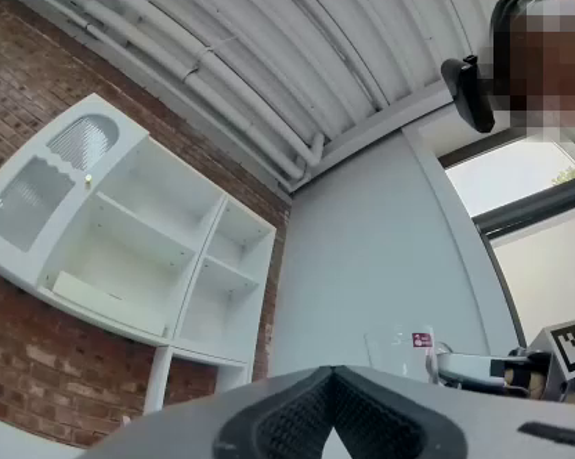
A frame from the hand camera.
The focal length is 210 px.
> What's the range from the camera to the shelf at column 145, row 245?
73.8 centimeters
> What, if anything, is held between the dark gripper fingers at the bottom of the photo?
The gripper doesn't appear to be holding anything.
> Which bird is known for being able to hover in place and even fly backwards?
The hummingbird can hover in place and fly backwards.
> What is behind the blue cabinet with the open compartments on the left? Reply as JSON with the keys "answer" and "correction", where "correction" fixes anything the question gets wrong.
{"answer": "a brick wall", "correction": "the cabinet is white, not blue"}
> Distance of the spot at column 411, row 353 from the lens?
15.4 centimeters
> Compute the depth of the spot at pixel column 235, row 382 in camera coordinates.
64.6 centimeters
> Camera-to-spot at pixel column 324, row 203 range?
150.9 centimeters
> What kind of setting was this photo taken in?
It was taken indoors, in a room with a corrugated ceiling, exposed pipes and a window.
